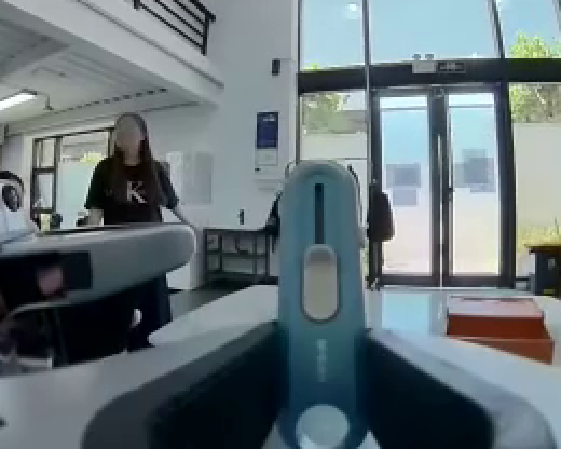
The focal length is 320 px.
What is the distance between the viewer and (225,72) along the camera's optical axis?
3.946 m

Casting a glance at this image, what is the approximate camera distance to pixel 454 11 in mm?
3095

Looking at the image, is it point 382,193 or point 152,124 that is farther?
point 152,124

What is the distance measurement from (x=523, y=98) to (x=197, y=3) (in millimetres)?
4203

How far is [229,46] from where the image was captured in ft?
12.782

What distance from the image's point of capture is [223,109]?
157.41 inches

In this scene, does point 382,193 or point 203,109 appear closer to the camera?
point 382,193

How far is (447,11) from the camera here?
10.258ft

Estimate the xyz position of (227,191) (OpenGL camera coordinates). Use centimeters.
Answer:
(-66.0, 40.6, -405.0)

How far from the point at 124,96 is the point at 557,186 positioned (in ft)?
19.447

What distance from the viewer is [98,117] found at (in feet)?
15.852

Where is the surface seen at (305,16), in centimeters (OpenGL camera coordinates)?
(26.4, 274.1, -376.4)

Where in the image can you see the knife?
[316, 268]

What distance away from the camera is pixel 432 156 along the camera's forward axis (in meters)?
3.426

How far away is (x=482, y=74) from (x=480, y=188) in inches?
53.21

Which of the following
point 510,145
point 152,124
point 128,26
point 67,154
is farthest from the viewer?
point 67,154

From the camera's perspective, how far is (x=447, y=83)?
3192 millimetres

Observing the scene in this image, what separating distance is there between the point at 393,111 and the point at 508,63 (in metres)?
1.502
